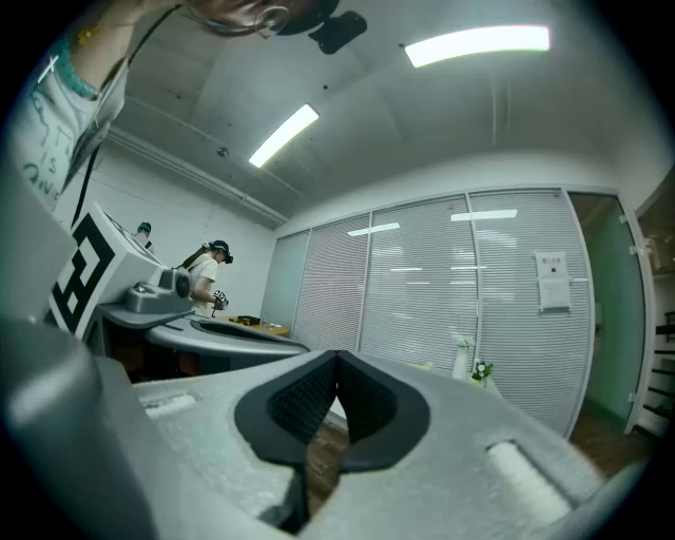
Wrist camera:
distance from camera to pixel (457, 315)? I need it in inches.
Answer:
I'd say 45.9 in.
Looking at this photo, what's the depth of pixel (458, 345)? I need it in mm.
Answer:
About 858 mm from the camera.
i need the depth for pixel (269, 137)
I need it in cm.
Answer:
I'd say 153.5 cm.
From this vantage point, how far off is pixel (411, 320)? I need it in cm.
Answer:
Maybe 139.0 cm.
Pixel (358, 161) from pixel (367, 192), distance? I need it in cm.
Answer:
84.9 cm or so.
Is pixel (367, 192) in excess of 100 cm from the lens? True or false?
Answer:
true
